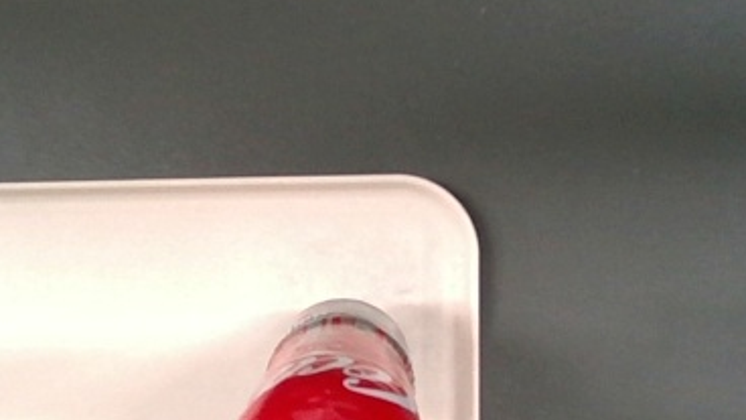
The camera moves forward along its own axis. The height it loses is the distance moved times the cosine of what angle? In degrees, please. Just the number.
2
